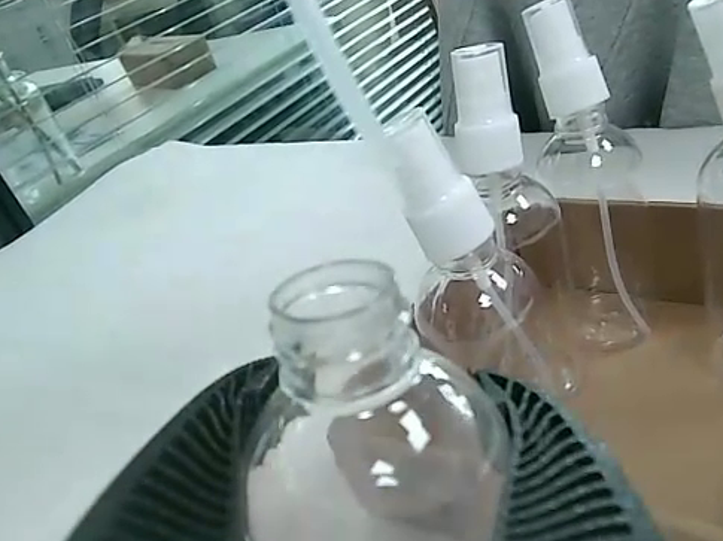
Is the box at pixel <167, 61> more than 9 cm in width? nope
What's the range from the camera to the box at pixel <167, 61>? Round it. 91 cm
